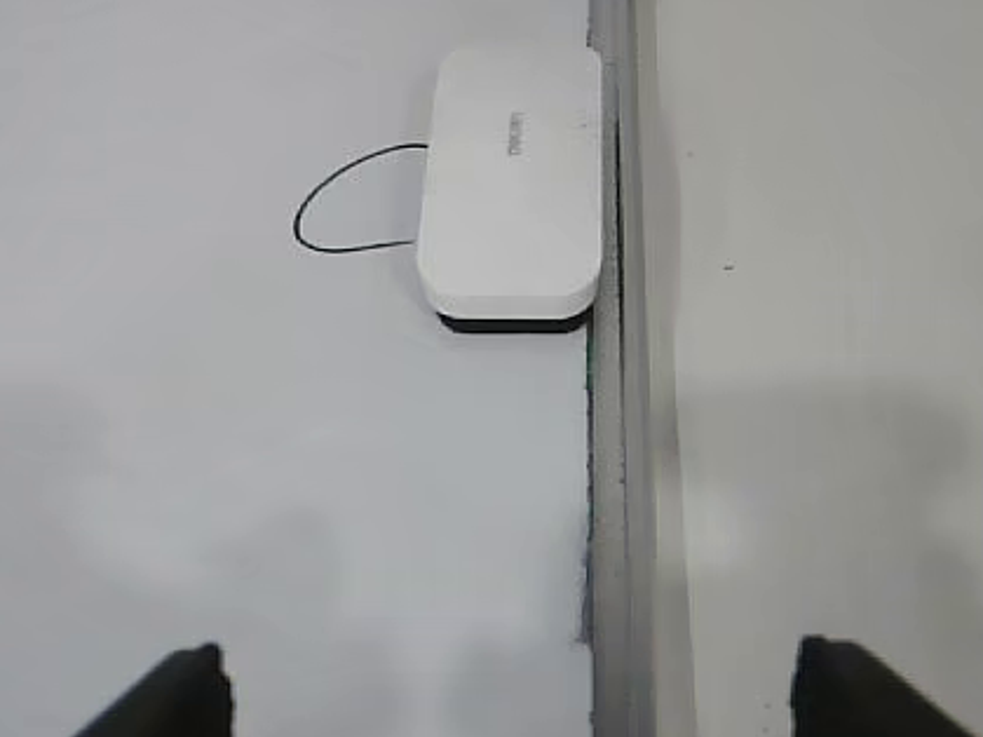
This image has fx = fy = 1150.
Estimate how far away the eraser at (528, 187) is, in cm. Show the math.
True span ≈ 6.2 cm
Edges: (423, 187), (601, 187)
Apparent span = 601 − 423 = 178 px
Depth = focal length × true span / apparent span = 1150 × 6.2 / 178 = 40.1 cm
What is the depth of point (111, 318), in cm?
40.0
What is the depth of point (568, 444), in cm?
36.4
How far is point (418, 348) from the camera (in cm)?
38.8
